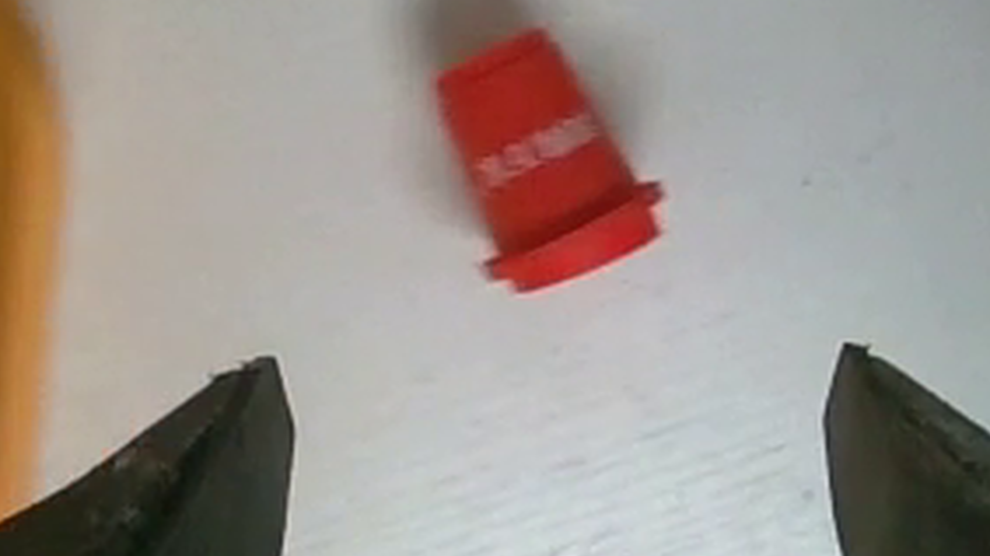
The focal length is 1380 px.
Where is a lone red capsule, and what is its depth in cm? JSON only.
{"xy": [547, 162], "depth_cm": 23.7}
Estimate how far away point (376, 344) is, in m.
0.271
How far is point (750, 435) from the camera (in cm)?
28.4
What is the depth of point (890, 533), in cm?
11.8
